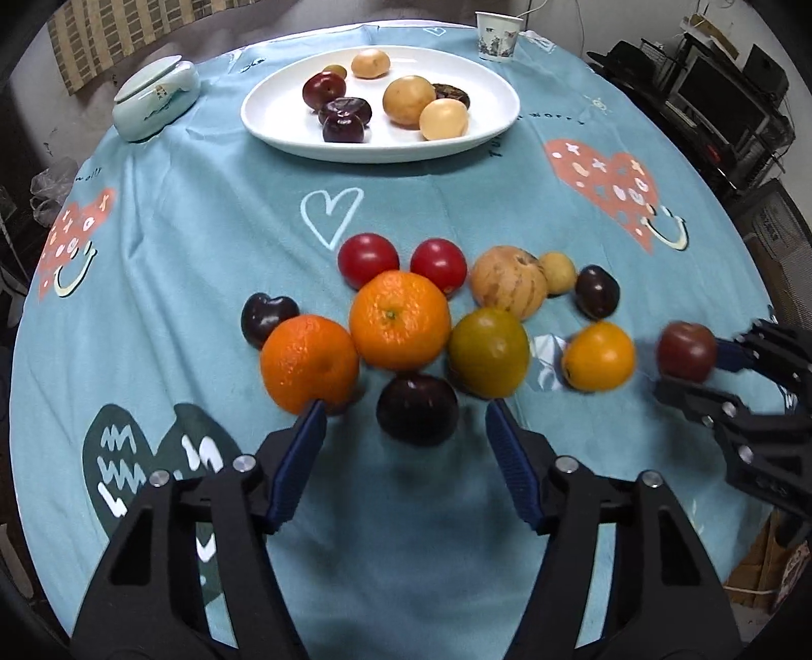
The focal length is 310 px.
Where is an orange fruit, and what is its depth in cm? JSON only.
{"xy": [399, 315], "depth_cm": 12.6}
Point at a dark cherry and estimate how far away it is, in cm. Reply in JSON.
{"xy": [596, 287], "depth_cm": 15.5}
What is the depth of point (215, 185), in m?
0.195
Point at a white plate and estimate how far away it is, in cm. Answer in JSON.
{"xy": [274, 113], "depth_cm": 22.5}
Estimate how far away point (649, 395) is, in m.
0.151
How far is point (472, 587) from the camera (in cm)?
10.6
